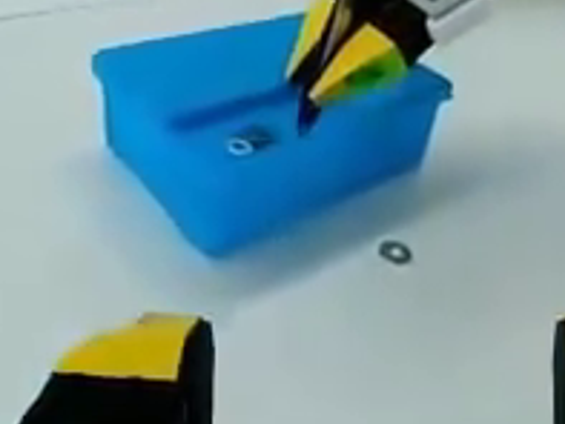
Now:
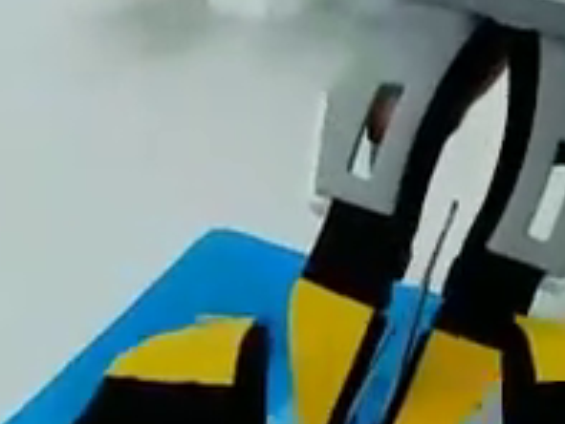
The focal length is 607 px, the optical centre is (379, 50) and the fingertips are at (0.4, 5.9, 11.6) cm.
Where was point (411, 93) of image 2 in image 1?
out of view
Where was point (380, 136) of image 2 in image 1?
out of view
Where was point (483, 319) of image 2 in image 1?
[395, 27]
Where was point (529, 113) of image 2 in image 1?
out of view
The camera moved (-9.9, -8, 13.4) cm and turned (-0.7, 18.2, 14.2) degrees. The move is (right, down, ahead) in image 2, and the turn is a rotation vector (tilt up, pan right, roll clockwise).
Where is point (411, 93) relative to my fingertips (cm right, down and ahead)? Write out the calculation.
Match in image 1: out of view, so can't triangulate
Estimated depth ≈ 15.7 cm
Right of the camera = (x - centre x) × depth / focal length = (411 - 379) × 15.7 / 607 = 0.8 cm
Down from the camera = (y - centre y) × depth / focal length = (93 - 50) × 15.7 / 607 = 1.1 cm
Offset = (right, down, depth) - fingertips = (0.8, 1.1, 15.7) - (0.4, 5.9, 11.6) = (0.4, -4.8, 4.1) cm
Between the fingers? no
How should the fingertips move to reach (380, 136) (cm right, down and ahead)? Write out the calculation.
Match in image 1: out of view, so can't triangulate
Estimated depth ≈ 15.7 cm
Right of the camera = (x - centre x) × depth / focal length = (380 - 379) × 15.7 / 607 = 0.0 cm
Down from the camera = (y - centre y) × depth / focal length = (136 - 50) × 15.7 / 607 = 2.2 cm
Offset = (right, down, depth) - fingertips = (0.0, 2.2, 15.7) - (0.4, 5.9, 11.6) = (-0.4, -3.7, 4.1) cm
Between the fingers? no
